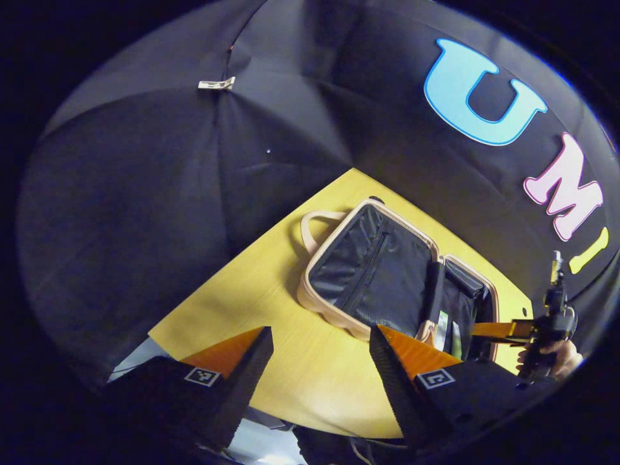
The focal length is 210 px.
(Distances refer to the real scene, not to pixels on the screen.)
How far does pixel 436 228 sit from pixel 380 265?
369 millimetres

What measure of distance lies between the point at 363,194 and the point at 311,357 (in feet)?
1.621

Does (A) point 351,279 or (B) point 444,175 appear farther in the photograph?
(B) point 444,175

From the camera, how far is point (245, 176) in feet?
1.819

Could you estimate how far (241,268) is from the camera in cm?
32.0

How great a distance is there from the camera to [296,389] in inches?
8.34

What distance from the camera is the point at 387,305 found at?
0.297m

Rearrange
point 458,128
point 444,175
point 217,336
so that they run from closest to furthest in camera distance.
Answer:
point 217,336 → point 458,128 → point 444,175

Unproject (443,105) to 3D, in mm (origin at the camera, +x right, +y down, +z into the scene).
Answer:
(302, -341, 317)

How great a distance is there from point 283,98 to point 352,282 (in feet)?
1.728

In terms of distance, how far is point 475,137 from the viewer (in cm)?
33.0

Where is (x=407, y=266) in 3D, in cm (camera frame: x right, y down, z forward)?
(18.9, 7.5, 36.7)

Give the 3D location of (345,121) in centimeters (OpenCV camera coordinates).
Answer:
(9.6, -36.4, 51.2)

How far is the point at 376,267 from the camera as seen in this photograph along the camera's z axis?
0.342 meters

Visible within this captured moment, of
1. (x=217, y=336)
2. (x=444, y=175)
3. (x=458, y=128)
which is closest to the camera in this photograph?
(x=217, y=336)

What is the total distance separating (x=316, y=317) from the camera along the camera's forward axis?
0.300 metres

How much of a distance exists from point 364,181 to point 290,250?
1.306ft

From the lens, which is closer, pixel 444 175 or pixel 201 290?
pixel 201 290

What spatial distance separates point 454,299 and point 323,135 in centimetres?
63.8

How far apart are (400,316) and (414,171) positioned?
1.473 feet

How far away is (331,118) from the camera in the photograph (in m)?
0.520

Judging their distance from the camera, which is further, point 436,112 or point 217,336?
point 436,112

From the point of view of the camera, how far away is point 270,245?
1.204 ft
